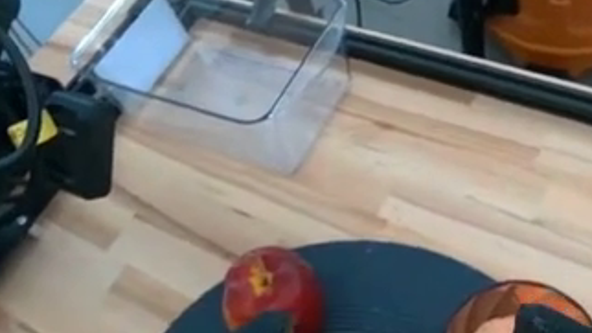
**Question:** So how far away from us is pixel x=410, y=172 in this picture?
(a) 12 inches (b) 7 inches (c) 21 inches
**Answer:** c

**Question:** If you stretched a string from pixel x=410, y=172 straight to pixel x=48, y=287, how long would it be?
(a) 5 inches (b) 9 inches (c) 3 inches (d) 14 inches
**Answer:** d

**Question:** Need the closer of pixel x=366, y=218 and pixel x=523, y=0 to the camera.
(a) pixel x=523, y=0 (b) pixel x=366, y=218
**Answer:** b

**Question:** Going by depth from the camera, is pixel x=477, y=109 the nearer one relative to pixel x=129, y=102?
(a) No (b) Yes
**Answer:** b

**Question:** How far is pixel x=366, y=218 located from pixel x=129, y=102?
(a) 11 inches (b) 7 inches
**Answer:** a

